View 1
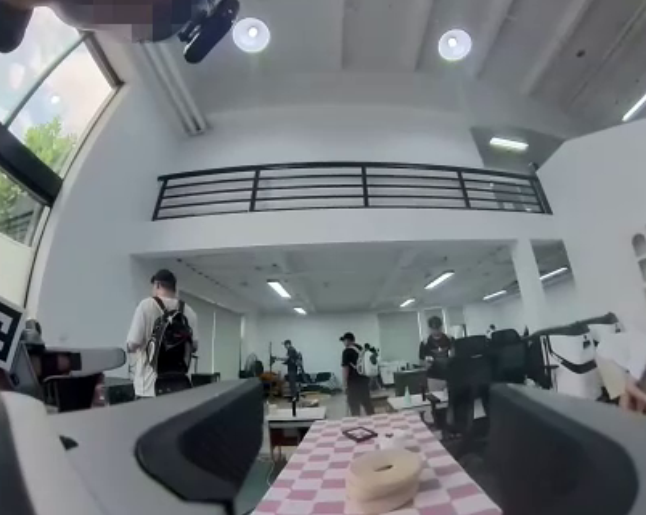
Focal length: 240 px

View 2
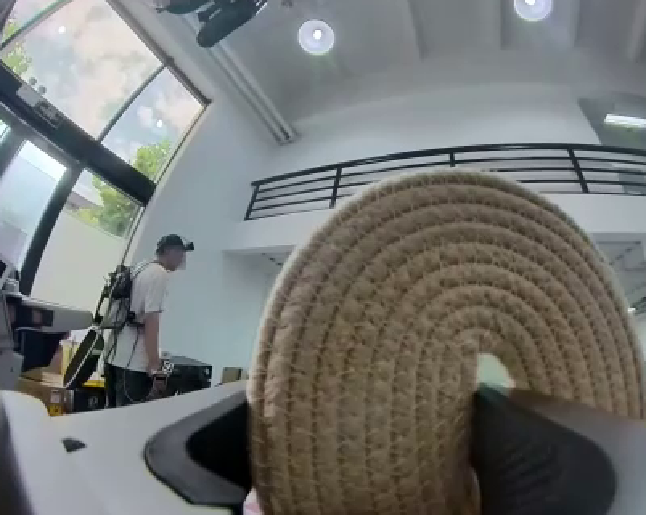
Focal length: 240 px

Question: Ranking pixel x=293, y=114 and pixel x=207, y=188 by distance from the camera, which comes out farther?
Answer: Pixel x=293, y=114.

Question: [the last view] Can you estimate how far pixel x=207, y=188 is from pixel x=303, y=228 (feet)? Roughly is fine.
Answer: Approximately 5 feet.

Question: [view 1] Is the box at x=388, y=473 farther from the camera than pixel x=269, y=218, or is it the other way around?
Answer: Pixel x=269, y=218.

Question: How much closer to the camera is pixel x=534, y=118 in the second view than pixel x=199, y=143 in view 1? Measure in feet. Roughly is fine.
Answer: 5 feet.

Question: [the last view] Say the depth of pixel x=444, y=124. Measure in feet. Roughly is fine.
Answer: Approximately 10 feet.

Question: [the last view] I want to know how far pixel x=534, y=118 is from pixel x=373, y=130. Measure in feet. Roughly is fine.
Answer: Approximately 8 feet.

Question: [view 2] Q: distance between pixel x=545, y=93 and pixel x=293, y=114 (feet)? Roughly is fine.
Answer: Approximately 15 feet.

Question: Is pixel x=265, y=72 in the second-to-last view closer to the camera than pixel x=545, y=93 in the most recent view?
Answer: No.

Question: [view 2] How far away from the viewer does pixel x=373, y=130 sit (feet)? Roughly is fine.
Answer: Approximately 12 feet.

